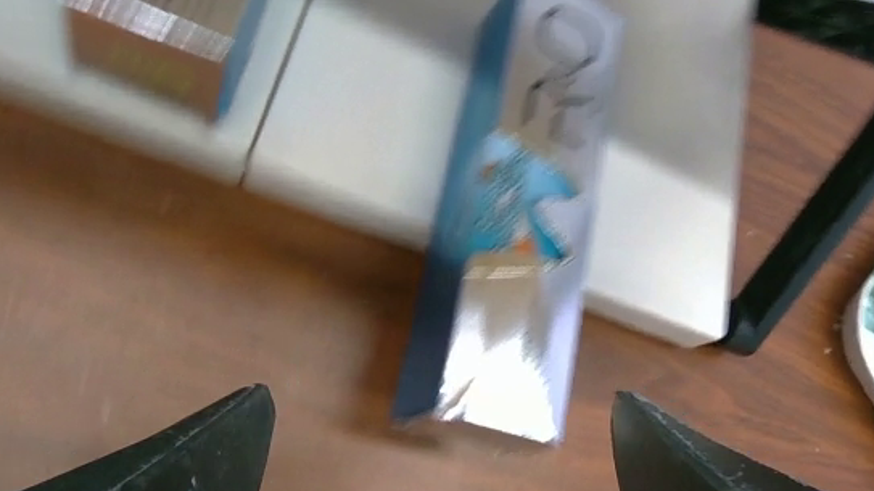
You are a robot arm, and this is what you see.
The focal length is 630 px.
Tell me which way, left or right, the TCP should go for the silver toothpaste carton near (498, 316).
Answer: Right.
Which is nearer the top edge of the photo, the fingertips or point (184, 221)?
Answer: Point (184, 221).
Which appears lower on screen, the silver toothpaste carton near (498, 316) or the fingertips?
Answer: The fingertips.
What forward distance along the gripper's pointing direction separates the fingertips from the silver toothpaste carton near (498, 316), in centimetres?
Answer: 5.5 centimetres.
